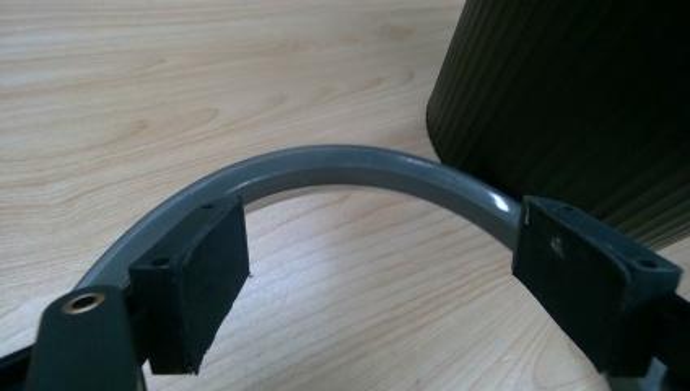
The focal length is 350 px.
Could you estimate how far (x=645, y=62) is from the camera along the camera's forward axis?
0.131 metres

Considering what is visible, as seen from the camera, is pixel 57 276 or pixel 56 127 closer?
pixel 57 276

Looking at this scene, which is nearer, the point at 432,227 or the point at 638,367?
the point at 638,367

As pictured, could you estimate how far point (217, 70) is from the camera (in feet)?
0.840

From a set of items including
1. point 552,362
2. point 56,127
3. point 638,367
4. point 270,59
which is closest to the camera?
point 638,367

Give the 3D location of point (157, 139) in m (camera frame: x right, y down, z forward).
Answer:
(-0.111, -0.034, 0.207)

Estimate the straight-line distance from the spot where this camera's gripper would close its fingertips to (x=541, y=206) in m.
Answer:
0.047

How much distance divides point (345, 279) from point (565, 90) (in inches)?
5.26

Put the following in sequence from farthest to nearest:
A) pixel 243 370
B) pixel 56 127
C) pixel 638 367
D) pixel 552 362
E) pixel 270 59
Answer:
pixel 270 59
pixel 56 127
pixel 552 362
pixel 243 370
pixel 638 367

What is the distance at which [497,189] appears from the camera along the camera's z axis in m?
0.211

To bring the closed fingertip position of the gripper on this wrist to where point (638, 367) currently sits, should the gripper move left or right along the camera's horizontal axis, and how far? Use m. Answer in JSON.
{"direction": "right", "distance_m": 0.047}

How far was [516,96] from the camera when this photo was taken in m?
0.176

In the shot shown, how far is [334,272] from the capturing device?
0.583 feet

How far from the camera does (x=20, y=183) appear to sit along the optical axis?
17.4 centimetres

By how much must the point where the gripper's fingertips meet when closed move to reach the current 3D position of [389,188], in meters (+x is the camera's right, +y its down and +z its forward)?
(0.018, -0.013, 0.105)

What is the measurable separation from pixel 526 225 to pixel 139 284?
91 millimetres

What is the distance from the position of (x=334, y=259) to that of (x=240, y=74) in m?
0.161

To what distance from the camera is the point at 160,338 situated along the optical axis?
6.8cm

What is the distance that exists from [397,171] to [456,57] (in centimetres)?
7.9

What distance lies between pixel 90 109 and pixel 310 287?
172mm

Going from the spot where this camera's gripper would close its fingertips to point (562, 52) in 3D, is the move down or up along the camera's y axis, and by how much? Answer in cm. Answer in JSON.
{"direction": "up", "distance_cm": 6.9}

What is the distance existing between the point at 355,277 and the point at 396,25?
280mm

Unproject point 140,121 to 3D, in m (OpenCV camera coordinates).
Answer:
(-0.124, -0.045, 0.213)

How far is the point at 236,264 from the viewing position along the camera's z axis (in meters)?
0.094

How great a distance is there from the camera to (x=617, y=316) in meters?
0.066

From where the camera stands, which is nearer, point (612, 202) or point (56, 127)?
point (612, 202)

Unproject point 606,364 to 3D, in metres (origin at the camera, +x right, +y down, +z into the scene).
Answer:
(0.051, 0.033, 0.068)
